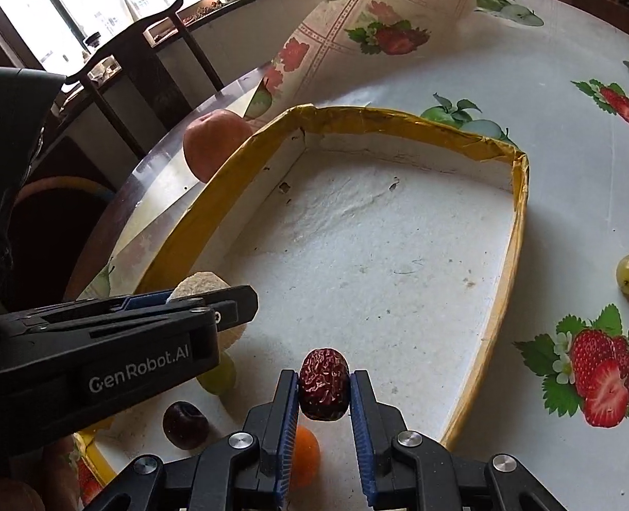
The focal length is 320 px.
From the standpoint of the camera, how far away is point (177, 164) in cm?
43.3

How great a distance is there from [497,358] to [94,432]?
0.254 metres

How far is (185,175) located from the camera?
40.2 cm

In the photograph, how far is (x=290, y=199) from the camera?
0.243m

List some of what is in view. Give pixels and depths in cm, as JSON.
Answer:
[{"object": "wrinkled red date", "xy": [324, 383], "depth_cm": 10.6}]

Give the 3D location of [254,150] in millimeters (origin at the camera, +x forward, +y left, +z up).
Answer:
(229, 45, 80)

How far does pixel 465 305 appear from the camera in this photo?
0.158 meters

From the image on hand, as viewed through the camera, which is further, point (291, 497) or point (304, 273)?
point (304, 273)

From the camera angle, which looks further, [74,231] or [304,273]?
[74,231]

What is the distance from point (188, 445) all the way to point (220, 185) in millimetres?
169

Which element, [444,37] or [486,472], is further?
[444,37]

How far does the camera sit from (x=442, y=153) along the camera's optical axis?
20.6 cm

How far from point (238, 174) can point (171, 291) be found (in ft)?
0.336

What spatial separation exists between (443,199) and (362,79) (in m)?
0.179

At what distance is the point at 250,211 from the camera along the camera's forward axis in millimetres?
243

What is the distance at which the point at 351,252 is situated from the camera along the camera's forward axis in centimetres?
20.2

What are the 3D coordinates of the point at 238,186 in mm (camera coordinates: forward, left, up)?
(227, 56, 52)

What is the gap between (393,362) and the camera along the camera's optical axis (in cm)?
15.4
